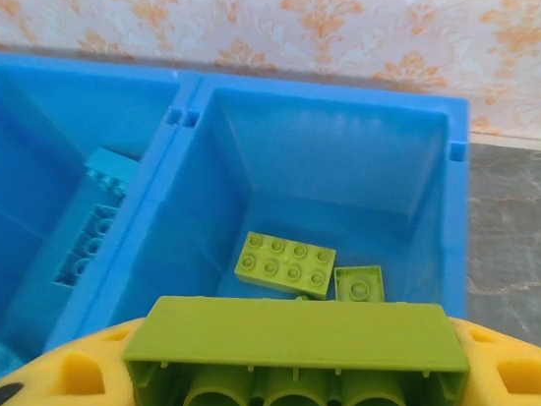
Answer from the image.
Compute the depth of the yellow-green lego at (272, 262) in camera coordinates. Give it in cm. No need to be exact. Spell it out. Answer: Twenty-six centimetres.
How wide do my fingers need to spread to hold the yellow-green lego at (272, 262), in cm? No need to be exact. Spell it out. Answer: Three centimetres.
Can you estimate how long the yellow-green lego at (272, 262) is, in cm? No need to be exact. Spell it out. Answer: Six centimetres.
